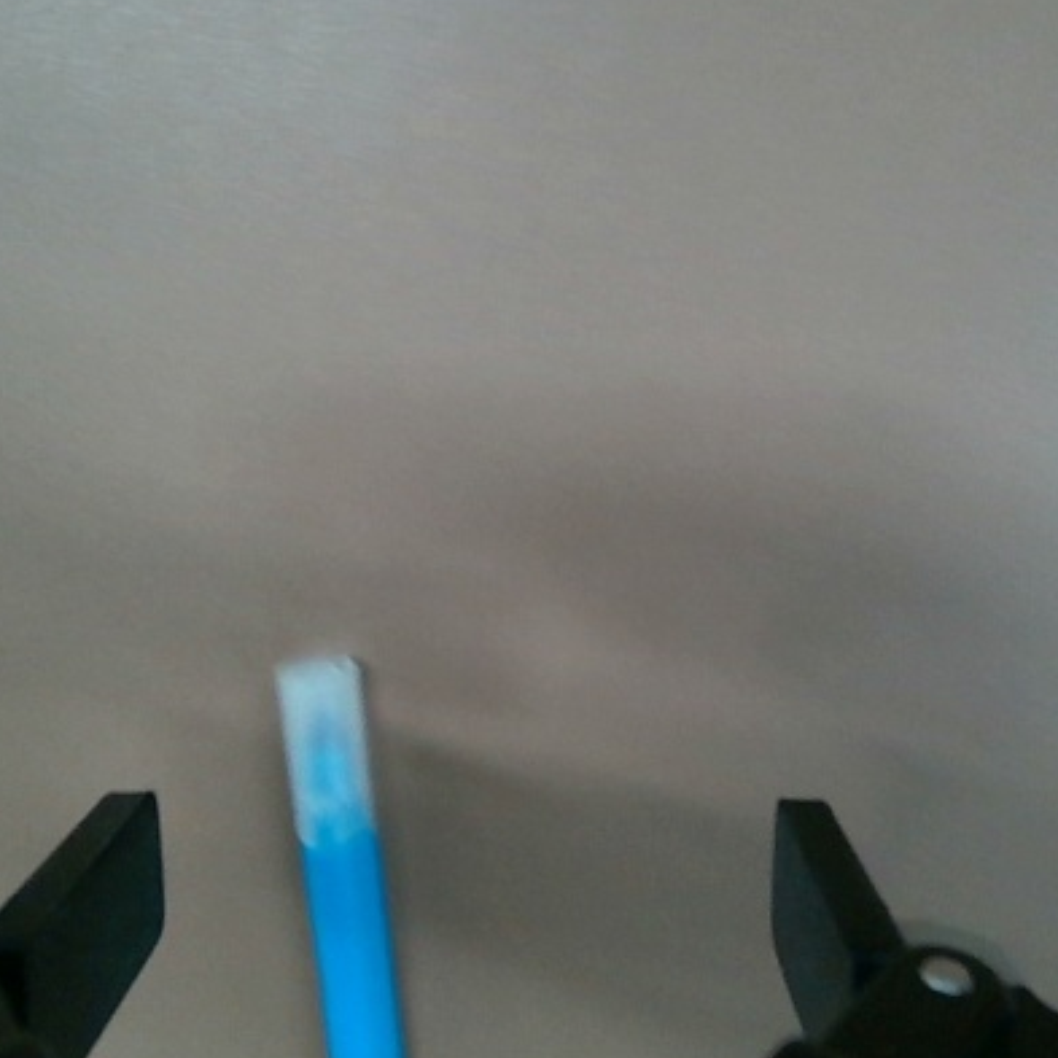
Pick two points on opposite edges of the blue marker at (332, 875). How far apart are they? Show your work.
Physical size ≈ 1.5 cm
Edges: (305, 878), (380, 870)
Size in the image = √((380 − 305)² + (878 − 870)²) = 75 px
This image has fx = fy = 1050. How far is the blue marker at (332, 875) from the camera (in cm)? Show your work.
Depth = focal length × physical size / size in the image = 1050 × 1.5 / 75 = 21.0 cm
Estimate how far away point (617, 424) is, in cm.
20.3
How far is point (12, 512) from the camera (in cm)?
20.7
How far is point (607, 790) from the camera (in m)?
0.215
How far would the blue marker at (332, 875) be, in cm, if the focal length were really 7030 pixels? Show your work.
Depth = focal length × physical size / size in the image = 7030 × 1.5 / 75 = 140.6 cm
